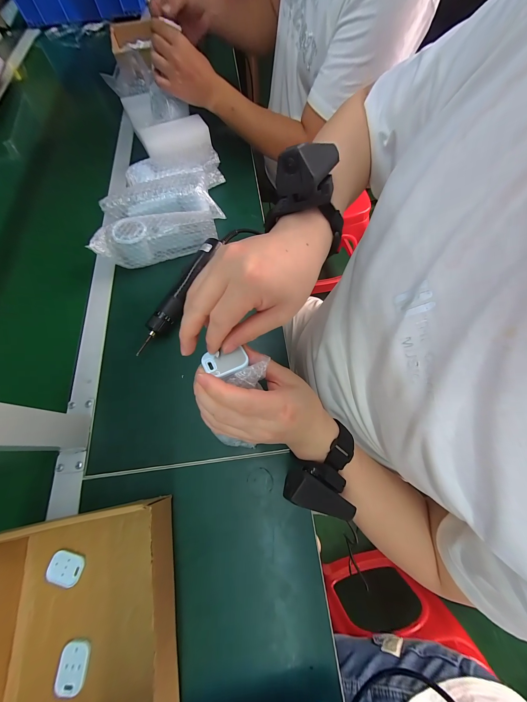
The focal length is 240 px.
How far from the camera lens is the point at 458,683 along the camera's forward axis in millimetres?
360

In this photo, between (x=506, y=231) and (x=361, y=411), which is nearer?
(x=506, y=231)

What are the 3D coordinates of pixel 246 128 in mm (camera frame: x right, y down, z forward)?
(-37, -485, 525)

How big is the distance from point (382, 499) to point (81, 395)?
43.6 centimetres

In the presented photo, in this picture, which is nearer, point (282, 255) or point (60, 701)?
point (282, 255)

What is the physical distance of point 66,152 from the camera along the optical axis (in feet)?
3.39

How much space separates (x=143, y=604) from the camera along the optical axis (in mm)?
273

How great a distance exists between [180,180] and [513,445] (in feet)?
1.87

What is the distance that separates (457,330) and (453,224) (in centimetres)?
8.0

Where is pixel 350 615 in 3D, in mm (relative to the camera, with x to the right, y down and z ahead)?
(232, 707, 646)

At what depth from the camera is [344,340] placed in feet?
0.94

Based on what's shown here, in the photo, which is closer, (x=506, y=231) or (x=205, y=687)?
(x=506, y=231)

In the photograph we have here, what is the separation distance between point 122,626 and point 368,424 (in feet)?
1.15

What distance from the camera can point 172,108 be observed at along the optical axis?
20.99 inches

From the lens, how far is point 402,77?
0.23 m

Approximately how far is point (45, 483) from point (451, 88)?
595mm

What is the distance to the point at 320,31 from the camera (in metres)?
0.45

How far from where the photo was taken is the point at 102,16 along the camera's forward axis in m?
1.03

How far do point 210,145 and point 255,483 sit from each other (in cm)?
64.4

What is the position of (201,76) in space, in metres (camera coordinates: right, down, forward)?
(-0.123, -0.549, 0.482)

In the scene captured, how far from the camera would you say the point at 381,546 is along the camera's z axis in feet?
0.92

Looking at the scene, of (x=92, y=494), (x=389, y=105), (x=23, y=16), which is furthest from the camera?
(x=23, y=16)

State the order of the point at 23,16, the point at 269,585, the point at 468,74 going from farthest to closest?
the point at 23,16
the point at 269,585
the point at 468,74
